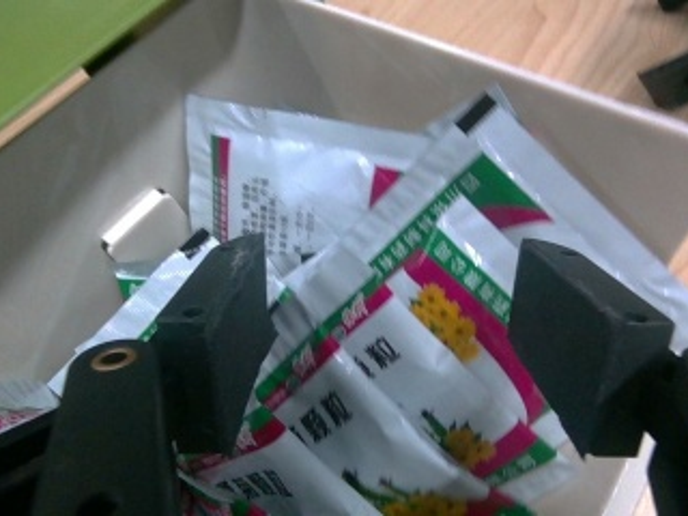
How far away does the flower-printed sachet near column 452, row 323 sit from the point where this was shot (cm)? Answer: Roughly 11.6 centimeters.
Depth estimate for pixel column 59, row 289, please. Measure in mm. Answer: Roughly 134 millimeters.
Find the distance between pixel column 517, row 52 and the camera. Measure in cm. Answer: Roughly 27.1 centimeters.
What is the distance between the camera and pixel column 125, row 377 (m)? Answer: Roughly 0.062 meters.
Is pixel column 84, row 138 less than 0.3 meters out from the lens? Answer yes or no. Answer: Yes.
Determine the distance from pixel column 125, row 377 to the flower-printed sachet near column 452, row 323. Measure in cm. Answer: Roughly 7.8 centimeters.
